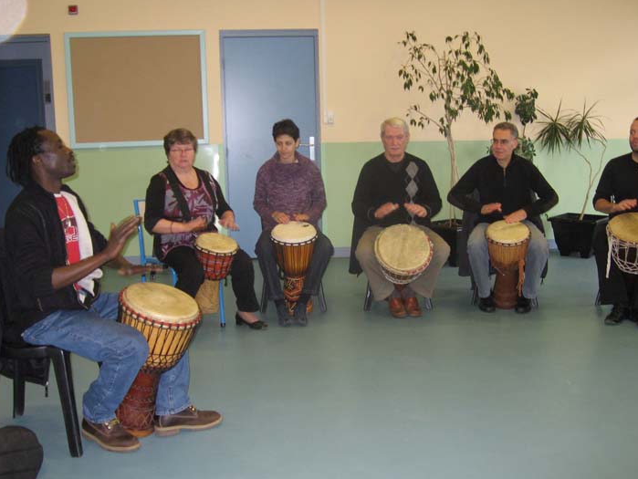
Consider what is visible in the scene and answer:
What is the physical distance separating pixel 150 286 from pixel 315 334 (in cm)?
157

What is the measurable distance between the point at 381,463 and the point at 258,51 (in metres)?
5.02

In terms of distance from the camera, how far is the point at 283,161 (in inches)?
184

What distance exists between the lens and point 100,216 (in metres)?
6.73

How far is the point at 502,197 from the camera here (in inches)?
183

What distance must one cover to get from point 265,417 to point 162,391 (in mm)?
419

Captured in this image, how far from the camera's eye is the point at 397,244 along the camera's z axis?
4291mm

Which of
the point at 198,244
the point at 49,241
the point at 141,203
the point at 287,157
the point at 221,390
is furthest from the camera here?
the point at 141,203

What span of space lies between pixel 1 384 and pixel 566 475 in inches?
100

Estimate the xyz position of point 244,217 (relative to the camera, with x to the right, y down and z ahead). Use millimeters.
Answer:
(-721, -211, 6908)

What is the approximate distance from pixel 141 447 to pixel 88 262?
2.40 ft

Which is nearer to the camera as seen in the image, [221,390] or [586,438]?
[586,438]

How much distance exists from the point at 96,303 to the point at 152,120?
4115mm

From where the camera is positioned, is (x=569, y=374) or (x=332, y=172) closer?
(x=569, y=374)

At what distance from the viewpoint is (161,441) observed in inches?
106

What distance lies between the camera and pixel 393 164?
4.67 metres

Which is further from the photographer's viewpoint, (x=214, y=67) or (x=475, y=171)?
(x=214, y=67)

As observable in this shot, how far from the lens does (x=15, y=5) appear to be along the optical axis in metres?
6.53

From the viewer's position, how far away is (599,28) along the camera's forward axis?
7.04m

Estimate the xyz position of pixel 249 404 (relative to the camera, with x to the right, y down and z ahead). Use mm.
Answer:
(-293, 697, 3013)

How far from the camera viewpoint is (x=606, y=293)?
13.7 ft

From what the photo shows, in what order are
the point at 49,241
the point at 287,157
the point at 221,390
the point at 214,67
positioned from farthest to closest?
1. the point at 214,67
2. the point at 287,157
3. the point at 221,390
4. the point at 49,241

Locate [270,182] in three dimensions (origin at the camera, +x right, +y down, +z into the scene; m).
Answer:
(-0.31, -0.37, 4.67)
